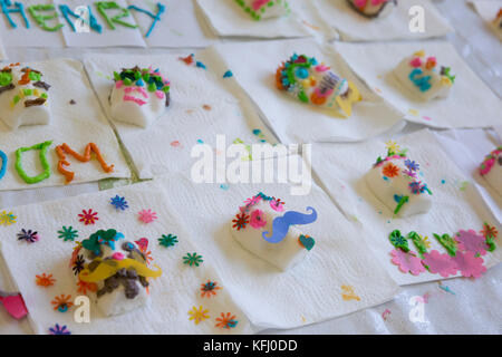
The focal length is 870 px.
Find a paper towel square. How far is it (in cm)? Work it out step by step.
Position in the image: (266, 279)
Endpoints: (158, 181), (388, 299)
Size in pixels = √((388 - 158)² + (299 - 181)²) = 259 px
Actual size ≈ 27.1 cm
Depth = focal length × actual size / size in pixels = 870 × 27.1 / 259 = 91.0 cm
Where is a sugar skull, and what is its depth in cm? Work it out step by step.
Position in the image: (113, 271)
Endpoints: (83, 241), (145, 302)
Size in pixels = √((145 - 83)² + (302 - 241)²) = 87 px
Actual size ≈ 8.2 cm
Depth = focal length × actual size / size in pixels = 870 × 8.2 / 87 = 82.0 cm
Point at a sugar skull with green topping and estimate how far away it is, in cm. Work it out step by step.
Position in the image: (140, 96)
Endpoints: (112, 116), (165, 77)
Size in pixels = √((165 - 112)² + (116 - 77)²) = 66 px
Actual size ≈ 7.7 cm
Depth = focal length × actual size / size in pixels = 870 × 7.7 / 66 = 101.5 cm
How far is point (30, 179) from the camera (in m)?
0.919
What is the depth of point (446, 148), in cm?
112.0
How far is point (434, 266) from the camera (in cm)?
96.2
